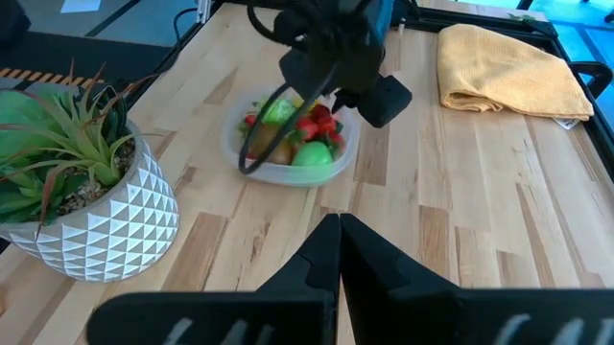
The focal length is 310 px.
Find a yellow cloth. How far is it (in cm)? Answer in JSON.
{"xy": [497, 73], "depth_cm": 52.4}
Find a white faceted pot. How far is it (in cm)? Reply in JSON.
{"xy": [106, 241], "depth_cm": 25.6}
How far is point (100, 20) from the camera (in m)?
2.14
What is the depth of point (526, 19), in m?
0.70
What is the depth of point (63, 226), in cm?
22.5
